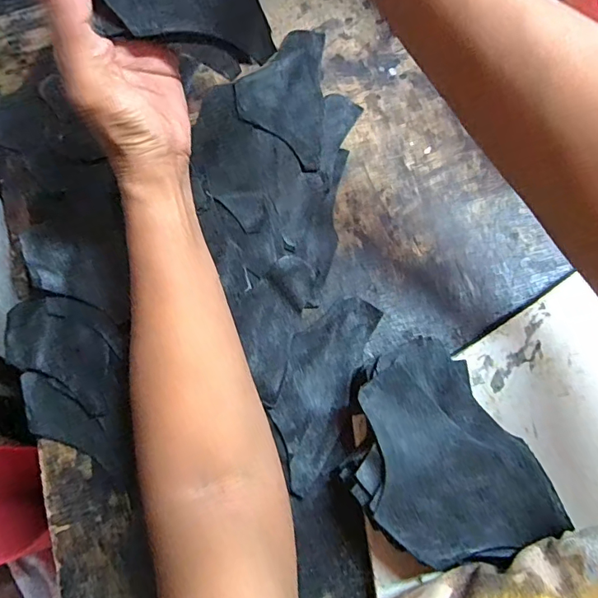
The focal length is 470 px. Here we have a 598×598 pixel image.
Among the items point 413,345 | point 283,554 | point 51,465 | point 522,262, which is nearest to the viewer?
point 283,554

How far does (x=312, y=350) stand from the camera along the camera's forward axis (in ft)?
1.21

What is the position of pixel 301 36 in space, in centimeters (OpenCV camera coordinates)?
(0.2, -25.4, 45.3)

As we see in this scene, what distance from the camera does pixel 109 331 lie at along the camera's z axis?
370 millimetres

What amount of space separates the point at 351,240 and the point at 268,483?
0.672 ft

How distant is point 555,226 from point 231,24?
9.16 inches

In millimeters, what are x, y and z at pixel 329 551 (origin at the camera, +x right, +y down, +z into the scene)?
(22, 181, 335)

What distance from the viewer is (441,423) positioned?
294mm

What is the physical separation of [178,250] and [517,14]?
0.22 metres

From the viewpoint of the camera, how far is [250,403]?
1.043 ft

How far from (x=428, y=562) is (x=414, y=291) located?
0.20 m

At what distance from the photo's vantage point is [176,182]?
1.014ft

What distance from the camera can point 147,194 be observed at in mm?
297

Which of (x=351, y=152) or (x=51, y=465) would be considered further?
(x=351, y=152)

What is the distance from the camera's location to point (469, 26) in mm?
224

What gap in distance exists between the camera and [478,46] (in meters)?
0.23

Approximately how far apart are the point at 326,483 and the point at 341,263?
6.79 inches

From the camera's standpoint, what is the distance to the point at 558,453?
329mm

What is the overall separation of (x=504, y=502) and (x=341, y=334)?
159mm

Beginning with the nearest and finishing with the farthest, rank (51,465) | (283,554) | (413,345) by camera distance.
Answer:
(283,554) < (413,345) < (51,465)

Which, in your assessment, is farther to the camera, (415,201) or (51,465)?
(415,201)

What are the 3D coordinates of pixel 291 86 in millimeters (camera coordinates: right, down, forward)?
(-7, -198, 436)

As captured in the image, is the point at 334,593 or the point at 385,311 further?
the point at 385,311
